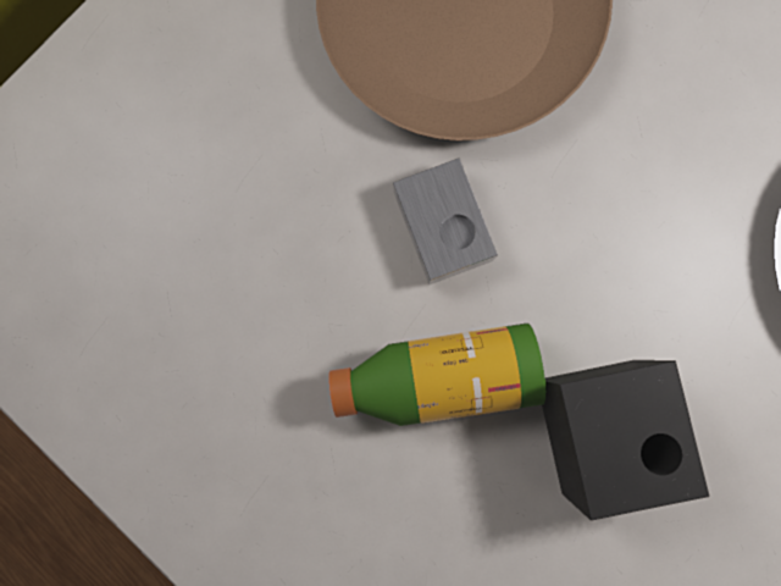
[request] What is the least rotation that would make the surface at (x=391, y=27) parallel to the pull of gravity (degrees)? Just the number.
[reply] 90
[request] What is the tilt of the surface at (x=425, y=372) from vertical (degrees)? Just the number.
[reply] 79
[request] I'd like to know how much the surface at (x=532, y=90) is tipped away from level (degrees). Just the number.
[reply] 30
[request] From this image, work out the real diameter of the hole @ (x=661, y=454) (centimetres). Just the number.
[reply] 2.3
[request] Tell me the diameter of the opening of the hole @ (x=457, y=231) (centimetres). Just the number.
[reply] 2.3
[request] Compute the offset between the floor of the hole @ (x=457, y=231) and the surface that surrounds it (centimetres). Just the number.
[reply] 0.6
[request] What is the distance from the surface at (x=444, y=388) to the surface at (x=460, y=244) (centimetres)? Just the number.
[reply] 9.7
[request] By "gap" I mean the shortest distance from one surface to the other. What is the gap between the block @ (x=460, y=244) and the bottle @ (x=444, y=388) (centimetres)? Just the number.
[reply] 3.6
